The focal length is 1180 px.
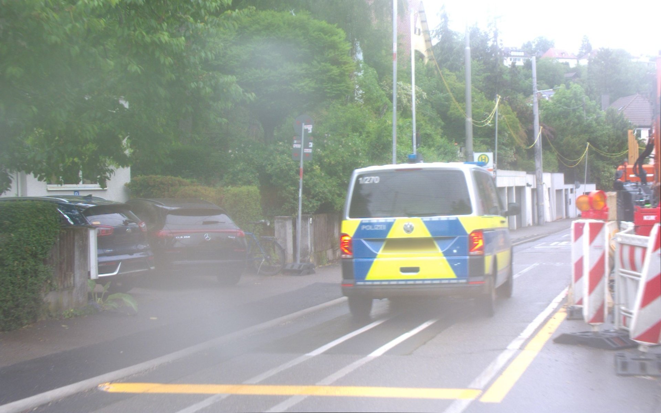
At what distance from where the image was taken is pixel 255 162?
25688 mm

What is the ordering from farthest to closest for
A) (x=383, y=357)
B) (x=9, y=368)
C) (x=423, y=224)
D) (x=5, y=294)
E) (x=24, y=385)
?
(x=423, y=224)
(x=5, y=294)
(x=383, y=357)
(x=9, y=368)
(x=24, y=385)

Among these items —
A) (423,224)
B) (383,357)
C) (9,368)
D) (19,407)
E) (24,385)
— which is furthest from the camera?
(423,224)

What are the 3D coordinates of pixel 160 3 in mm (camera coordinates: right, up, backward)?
(-1943, 2287, -13651)

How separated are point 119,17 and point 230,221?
6.86 meters

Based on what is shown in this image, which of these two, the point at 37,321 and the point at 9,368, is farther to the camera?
the point at 37,321

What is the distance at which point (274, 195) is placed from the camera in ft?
86.5

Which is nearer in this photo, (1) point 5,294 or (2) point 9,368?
(2) point 9,368

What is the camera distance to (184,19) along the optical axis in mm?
14192

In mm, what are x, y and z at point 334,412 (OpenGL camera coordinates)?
(47, -1503, -8480)

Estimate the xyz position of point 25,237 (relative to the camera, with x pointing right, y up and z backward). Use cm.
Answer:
(-342, -40, -1335)

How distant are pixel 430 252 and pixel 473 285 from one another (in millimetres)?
628

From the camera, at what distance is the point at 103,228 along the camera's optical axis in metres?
15.1

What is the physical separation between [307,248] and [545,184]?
51.5 m

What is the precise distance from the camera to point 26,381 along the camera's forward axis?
32.9 ft

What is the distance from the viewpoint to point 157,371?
35.5 feet

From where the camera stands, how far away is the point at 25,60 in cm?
1105

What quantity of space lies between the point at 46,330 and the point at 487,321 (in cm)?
510

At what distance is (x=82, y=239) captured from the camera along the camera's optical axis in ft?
48.3

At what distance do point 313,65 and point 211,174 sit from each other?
3910 mm

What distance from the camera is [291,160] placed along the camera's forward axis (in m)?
24.9

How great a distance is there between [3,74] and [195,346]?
133 inches

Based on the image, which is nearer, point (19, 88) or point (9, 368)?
point (9, 368)
